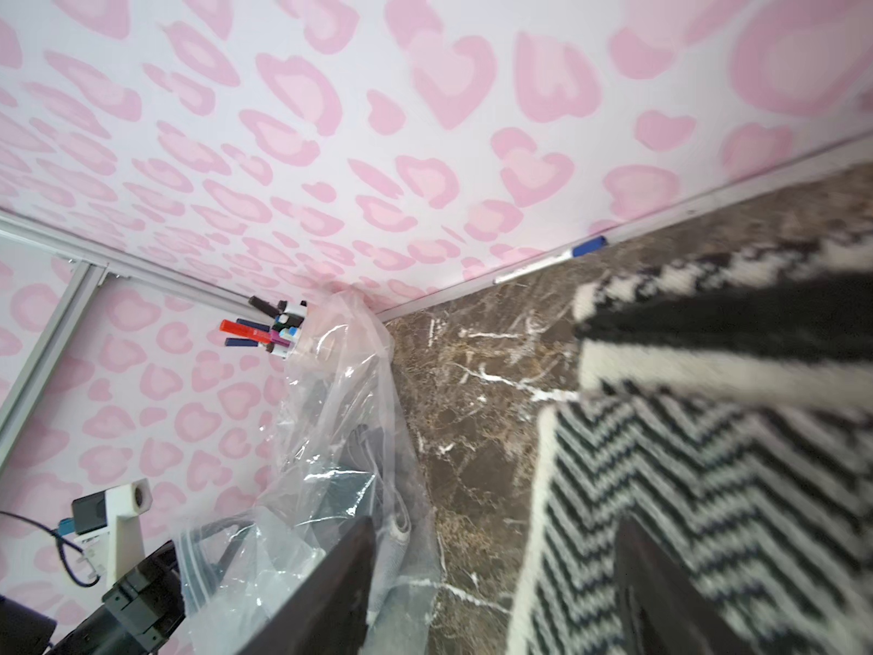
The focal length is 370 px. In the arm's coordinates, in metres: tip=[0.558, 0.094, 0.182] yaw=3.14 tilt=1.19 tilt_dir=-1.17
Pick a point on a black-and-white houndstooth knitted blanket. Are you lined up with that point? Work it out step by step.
Black-and-white houndstooth knitted blanket: pixel (792, 415)
Spot straight below the gripper: (716, 558)
Offset right in the image ~ 0.065 m
Offset up in the image ~ 0.029 m
Image right, in the arm's axes = (cos(yaw), sin(yaw)) = (cos(3.14), sin(3.14)) = (-1.000, 0.002)
Image up, in the arm's axes = (-sin(yaw), cos(yaw)) = (-0.002, -1.000)
Move = offset right * image right + offset up * image up = 0.065 * (-1.000, 0.002) + 0.029 * (-0.002, -1.000) = (-0.065, -0.029) m
New position = tip + move = (0.558, 0.094) + (-0.065, -0.029) = (0.493, 0.065) m
Length of the move = sqrt((-0.065)**2 + (-0.029)**2) = 0.071 m
Lined up (within 0.02 m)? 0.071 >= 0.02, so no
